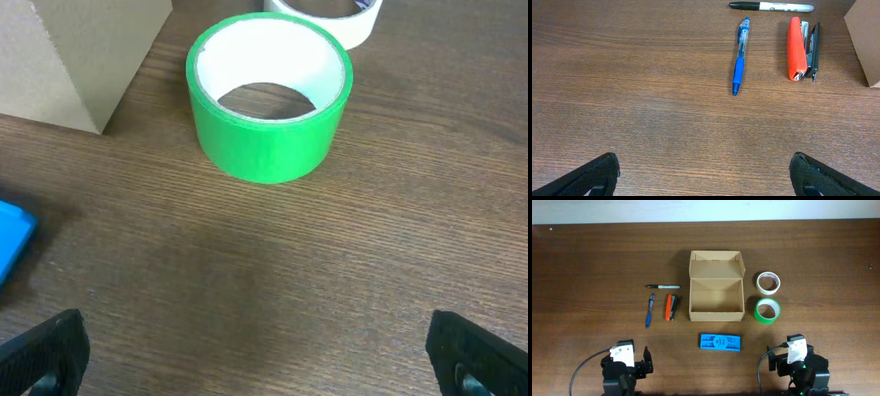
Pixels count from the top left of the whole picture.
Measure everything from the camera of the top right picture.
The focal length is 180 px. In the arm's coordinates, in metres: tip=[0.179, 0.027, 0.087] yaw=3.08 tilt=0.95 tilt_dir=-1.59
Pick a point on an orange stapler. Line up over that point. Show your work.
Orange stapler: pixel (800, 49)
Where the gripper would land: (710, 176)
Offset right in the image ≈ 0.118 m
Offset up in the image ≈ 0.151 m
Image right, in the arm's axes = (cos(yaw), sin(yaw)) = (cos(3.08), sin(3.08)) = (-0.998, 0.062)
Image up, in the arm's axes = (-sin(yaw), cos(yaw)) = (-0.062, -0.998)
Move = offset right × image right + offset up × image up = 0.118 × (-0.998, 0.062) + 0.151 × (-0.062, -0.998) = (-0.127, -0.143) m
Goal = tip + move = (0.179, 0.027) + (-0.127, -0.143) = (0.052, -0.116) m
Distance to move = √((-0.127)² + (-0.143)²) = 0.191 m
Lined up to begin with (within 0.02 m)? 0.191 ≥ 0.02, so no
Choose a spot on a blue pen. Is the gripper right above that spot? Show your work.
Blue pen: pixel (739, 56)
Where the gripper would land: (710, 176)
Offset right in the image ≈ 0.041 m
Offset up in the image ≈ 0.153 m
Image right, in the arm's axes = (cos(yaw), sin(yaw)) = (cos(3.08), sin(3.08)) = (-0.998, 0.062)
Image up, in the arm's axes = (-sin(yaw), cos(yaw)) = (-0.062, -0.998)
Move = offset right × image right + offset up × image up = 0.041 × (-0.998, 0.062) + 0.153 × (-0.062, -0.998) = (-0.050, -0.150) m
Goal = tip + move = (0.179, 0.027) + (-0.050, -0.150) = (0.129, -0.123) m
Distance to move = √((-0.050)² + (-0.150)²) = 0.158 m
Lined up (within 0.02 m)? 0.158 ≥ 0.02, so no
